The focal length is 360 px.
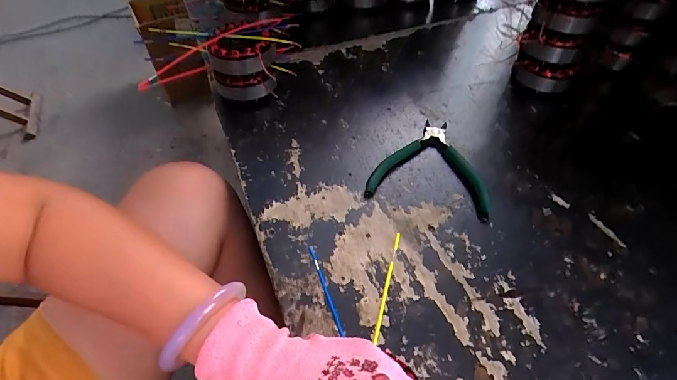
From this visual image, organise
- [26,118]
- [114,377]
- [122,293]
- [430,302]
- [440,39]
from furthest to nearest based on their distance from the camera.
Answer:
1. [26,118]
2. [440,39]
3. [114,377]
4. [430,302]
5. [122,293]

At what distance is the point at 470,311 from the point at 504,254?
7.5cm

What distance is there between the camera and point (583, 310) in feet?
1.035

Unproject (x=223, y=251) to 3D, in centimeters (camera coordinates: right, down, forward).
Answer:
(-13.2, 7.1, 41.8)

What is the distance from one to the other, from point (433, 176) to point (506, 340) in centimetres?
18.9

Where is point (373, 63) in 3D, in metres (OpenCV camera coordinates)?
(0.056, -0.200, 0.573)

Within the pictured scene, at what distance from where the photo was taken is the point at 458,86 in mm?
542

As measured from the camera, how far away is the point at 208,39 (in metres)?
0.499

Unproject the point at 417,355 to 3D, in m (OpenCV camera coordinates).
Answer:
(0.063, 0.132, 0.290)

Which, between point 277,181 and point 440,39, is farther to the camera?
point 440,39

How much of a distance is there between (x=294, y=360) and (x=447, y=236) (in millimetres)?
214

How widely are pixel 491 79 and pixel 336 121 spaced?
0.250 meters

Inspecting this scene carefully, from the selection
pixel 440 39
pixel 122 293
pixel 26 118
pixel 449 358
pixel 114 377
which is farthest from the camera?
pixel 26 118

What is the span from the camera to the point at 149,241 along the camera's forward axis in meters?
0.265

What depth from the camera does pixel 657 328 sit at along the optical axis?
306 millimetres

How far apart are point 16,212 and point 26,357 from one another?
18.7cm

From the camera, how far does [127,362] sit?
15.47 inches

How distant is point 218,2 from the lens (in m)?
0.671

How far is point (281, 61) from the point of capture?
528 millimetres

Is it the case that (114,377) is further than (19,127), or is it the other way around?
(19,127)

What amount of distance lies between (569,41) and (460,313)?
39.9cm

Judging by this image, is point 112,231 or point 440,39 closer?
point 112,231

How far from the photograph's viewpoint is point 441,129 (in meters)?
0.461
